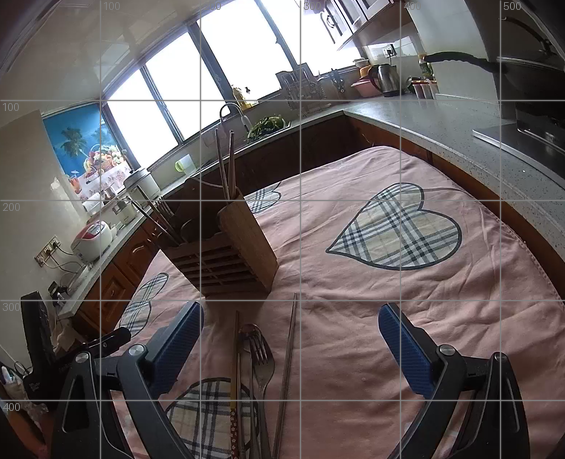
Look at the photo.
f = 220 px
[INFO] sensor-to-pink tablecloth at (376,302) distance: 22.3 centimetres
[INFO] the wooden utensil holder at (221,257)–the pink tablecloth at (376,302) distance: 20.6 centimetres
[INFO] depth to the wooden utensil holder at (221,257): 29.5 centimetres
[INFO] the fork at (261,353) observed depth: 23.0 centimetres
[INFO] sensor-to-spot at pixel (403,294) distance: 21.1 centimetres
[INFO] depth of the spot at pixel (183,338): 8.6 centimetres
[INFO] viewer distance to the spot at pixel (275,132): 133.7 centimetres
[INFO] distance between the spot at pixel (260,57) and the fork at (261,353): 222.0 centimetres
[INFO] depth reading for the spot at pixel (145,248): 126.6 centimetres
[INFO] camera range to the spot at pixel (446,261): 20.8 centimetres
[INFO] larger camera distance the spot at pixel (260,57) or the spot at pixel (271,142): the spot at pixel (260,57)
